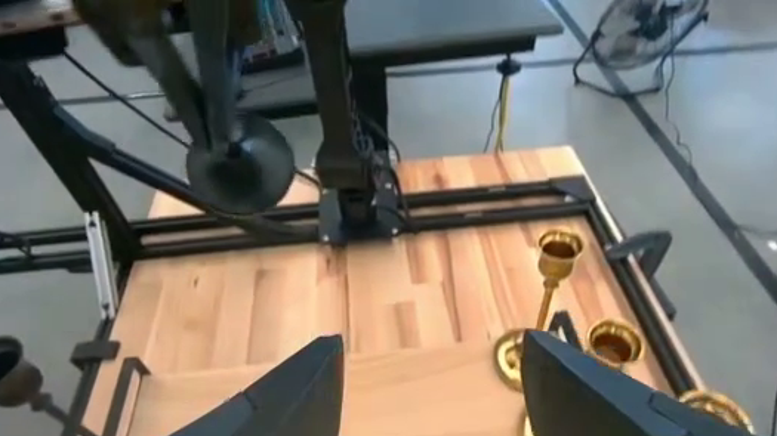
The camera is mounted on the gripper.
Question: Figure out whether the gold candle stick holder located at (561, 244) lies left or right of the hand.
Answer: right

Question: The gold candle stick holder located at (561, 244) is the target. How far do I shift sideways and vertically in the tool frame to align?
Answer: right: 0.110 m / down: 0.048 m

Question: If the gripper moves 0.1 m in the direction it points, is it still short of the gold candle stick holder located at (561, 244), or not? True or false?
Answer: true

